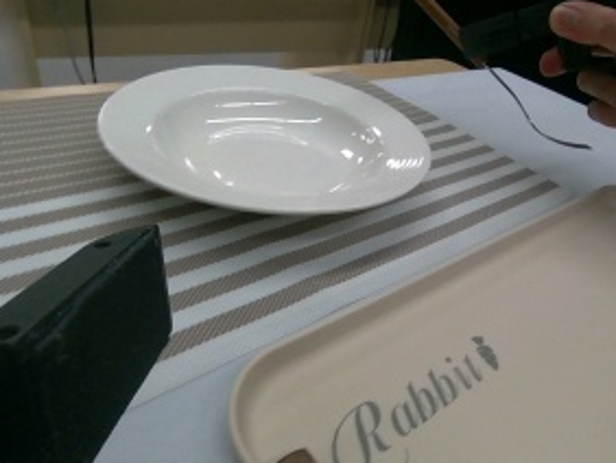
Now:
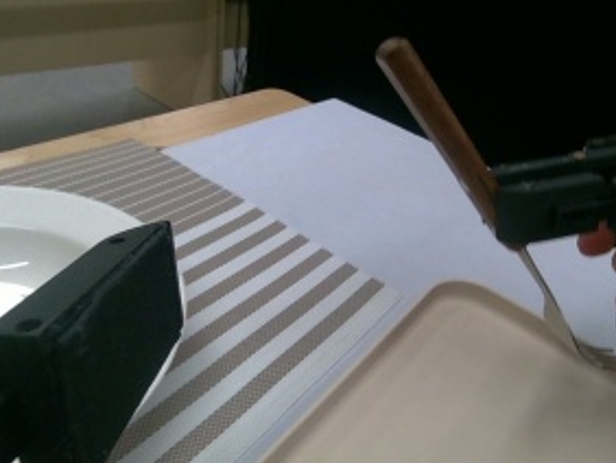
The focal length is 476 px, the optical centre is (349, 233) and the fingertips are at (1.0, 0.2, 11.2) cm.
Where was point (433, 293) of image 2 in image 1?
[598, 194]
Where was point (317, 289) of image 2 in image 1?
[501, 179]
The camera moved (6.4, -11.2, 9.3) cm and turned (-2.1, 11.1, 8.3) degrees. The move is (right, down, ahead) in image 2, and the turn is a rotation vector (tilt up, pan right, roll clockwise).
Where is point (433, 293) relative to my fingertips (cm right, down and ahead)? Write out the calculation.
Match in image 1: (598, 194)
Lens distortion: small
Without the rotation = (598, 194) rotated by (2.1, -11.1, -8.3) degrees = (483, 153)
Disparity in y = 153 − 293 = -140 px
Pixels from centre = 153 − 233 = -80 px
Depth = (focal length × move down − pixels from centre × move ahead) / disparity = (476 × (-11.2) − (-80) × 9.3) / (-140) = (-5331.2 − (-744)) / (-140) = -4587.2 / (-140) = 32.8 cm
Right of the camera = (x − centre x) × depth / focal length = (433 − 349) × 32.8 / 476 = 5.8 cm
Down from the camera = (y − centre y) × depth / focal length = (293 − 233) × 32.8 / 476 = 4.1 cm
From the fingertips = (right, down, depth) − fingertips = (5.8, 4.1, 32.8) − (1.0, 0.2, 11.2) = (4.8, 3.9, 21.6) cm
Between the fingers? no
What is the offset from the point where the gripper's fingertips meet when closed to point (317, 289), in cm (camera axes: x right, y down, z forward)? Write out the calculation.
Match in image 1: (501, 179)
Lens distortion: small
Without the rotation = (501, 179) rotated by (2.1, -11.1, -8.3) degrees = (395, 150)
Disparity in y = 150 − 289 = -139 px
Pixels from centre = 150 − 233 = -83 px
Depth = (focal length × move down − pixels from centre × move ahead) / disparity = (476 × (-11.2) − (-83) × 9.3) / (-139) = (-5331.2 − (-771.9)) / (-139) = -4559.3 / (-139) = 32.8 cm
Right of the camera = (x − centre x) × depth / focal length = (317 − 349) × 32.8 / 476 = -2.2 cm
Down from the camera = (y − centre y) × depth / focal length = (289 − 233) × 32.8 / 476 = 3.9 cm
From the fingertips = (right, down, depth) − fingertips = (-2.2, 3.9, 32.8) − (1.0, 0.2, 11.2) = (-3.2, 3.7, 21.6) cm
Between the fingers? no
